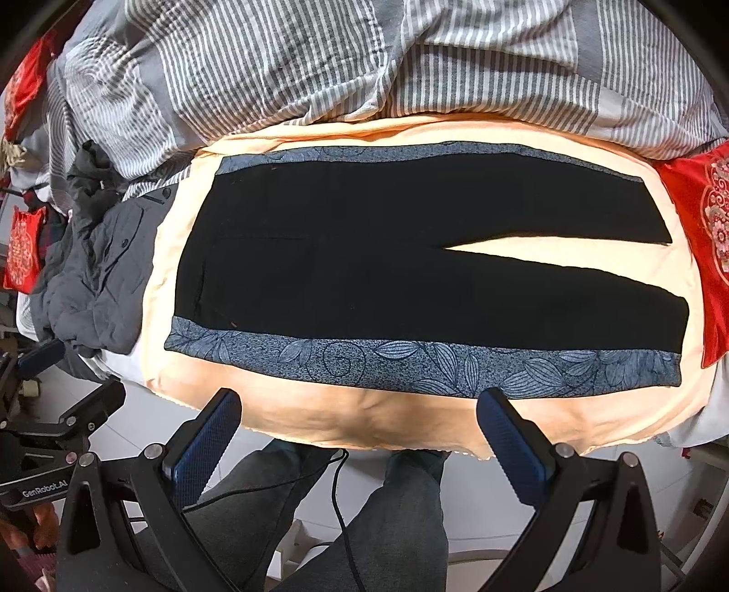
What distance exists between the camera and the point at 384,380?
0.31m

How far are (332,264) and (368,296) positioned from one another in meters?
0.06

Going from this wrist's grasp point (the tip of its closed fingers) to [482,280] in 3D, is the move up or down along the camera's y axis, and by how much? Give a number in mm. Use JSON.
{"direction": "up", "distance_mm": 70}

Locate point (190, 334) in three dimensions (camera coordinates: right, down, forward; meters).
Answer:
(-0.248, 0.039, 0.370)

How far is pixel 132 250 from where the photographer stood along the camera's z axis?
1.508 ft

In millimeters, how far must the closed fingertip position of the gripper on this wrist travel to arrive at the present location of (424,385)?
194

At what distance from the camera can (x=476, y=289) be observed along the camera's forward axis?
30.2cm

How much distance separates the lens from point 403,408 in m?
0.33

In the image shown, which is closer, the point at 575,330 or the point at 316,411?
the point at 575,330

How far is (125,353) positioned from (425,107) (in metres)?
0.73

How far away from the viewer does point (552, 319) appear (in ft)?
0.89

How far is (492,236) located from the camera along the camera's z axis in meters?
0.31

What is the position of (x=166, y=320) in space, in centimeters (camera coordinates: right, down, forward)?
(-31.9, 2.0, 39.7)

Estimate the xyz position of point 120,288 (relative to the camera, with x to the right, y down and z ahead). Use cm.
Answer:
(-50.1, -4.4, 44.2)

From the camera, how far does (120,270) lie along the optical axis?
454 millimetres

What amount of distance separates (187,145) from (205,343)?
41.5cm

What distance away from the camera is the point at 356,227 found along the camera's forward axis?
0.35 metres

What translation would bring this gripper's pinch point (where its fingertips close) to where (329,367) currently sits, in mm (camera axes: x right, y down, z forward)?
(-32, 34, 199)

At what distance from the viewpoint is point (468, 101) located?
317 mm

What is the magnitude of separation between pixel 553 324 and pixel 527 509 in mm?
862

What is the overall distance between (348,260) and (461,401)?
0.22m

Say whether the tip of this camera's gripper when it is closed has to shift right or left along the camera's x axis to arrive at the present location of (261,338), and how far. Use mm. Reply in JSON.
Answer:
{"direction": "left", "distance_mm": 119}

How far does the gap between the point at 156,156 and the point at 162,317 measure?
377 mm

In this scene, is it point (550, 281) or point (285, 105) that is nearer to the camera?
point (550, 281)
